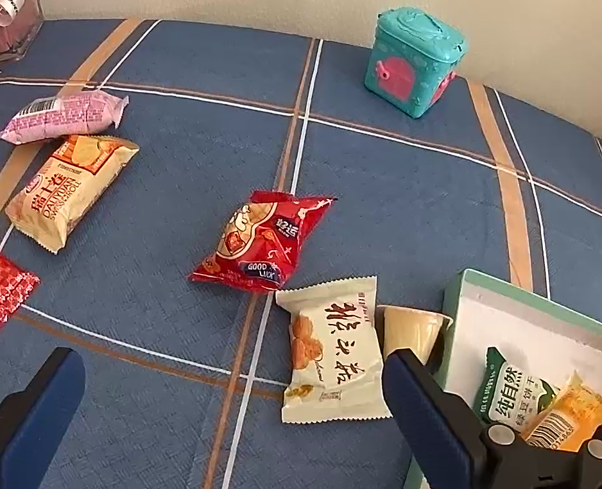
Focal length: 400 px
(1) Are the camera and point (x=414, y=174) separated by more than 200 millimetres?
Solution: Yes.
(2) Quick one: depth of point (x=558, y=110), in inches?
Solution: 18.4
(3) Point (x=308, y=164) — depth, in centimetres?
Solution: 30.7
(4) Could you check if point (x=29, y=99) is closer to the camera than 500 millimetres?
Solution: Yes.
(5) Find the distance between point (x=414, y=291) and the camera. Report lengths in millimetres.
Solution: 267
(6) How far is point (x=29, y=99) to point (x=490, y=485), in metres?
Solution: 0.436
